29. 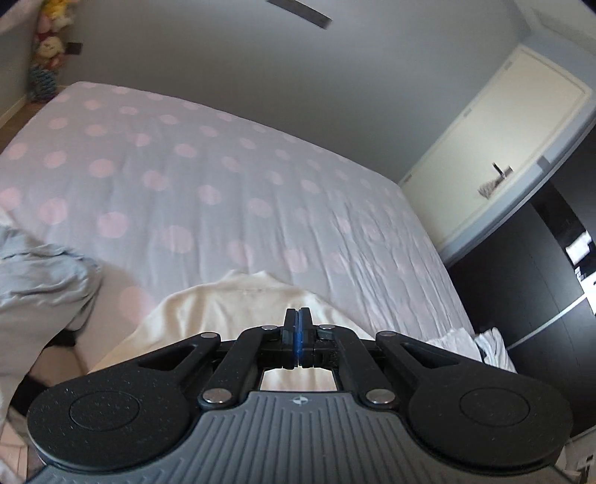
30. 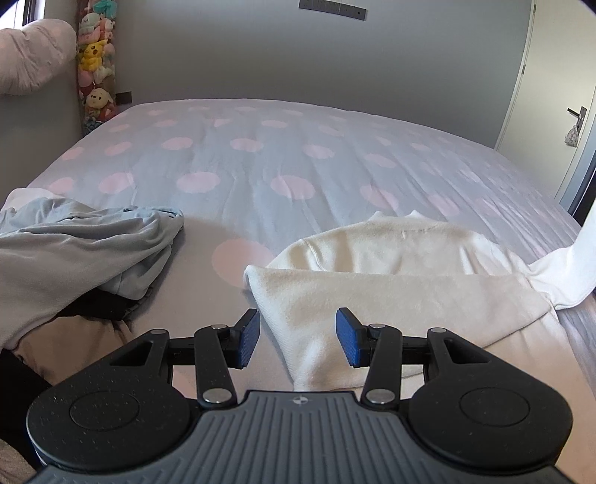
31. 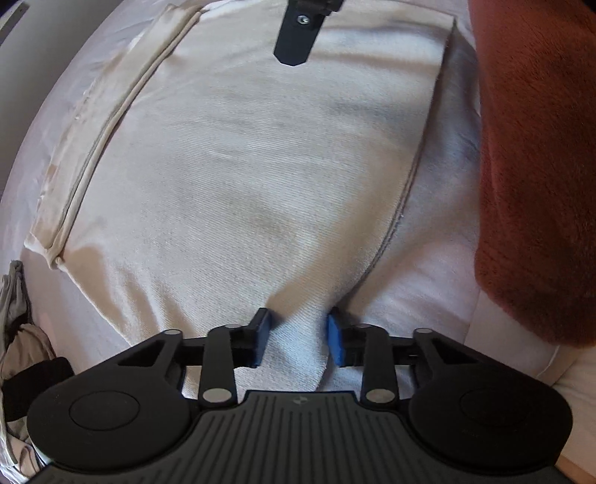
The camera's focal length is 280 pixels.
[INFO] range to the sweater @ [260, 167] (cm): 18
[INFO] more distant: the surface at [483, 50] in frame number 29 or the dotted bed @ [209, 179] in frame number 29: surface at [483, 50] in frame number 29
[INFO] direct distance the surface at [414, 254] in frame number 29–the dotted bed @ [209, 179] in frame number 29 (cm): 80
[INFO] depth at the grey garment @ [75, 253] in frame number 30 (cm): 17
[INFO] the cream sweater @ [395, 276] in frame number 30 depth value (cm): 29
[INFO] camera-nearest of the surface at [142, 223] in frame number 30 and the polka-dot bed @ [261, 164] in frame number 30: surface at [142, 223] in frame number 30
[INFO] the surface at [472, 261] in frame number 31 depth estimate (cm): 13
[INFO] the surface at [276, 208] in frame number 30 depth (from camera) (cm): 37
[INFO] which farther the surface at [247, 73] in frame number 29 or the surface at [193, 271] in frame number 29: surface at [247, 73] in frame number 29
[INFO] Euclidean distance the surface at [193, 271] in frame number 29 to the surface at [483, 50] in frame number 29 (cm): 258
